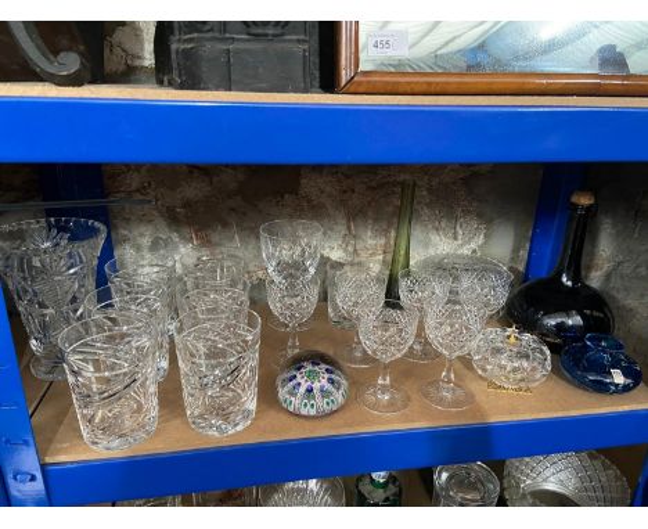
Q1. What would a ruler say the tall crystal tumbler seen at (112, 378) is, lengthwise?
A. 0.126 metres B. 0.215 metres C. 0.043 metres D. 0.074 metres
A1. A

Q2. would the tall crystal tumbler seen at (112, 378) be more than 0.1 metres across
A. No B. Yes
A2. A

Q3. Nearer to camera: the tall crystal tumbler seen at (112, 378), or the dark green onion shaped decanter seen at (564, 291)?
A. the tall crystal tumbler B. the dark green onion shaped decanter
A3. A

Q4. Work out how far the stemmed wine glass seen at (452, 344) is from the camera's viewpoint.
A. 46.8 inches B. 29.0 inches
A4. B

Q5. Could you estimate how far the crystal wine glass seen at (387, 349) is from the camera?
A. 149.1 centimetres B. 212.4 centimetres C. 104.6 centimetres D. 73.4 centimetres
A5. D

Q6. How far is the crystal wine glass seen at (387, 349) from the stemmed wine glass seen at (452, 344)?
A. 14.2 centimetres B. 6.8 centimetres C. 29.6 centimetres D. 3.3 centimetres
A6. B

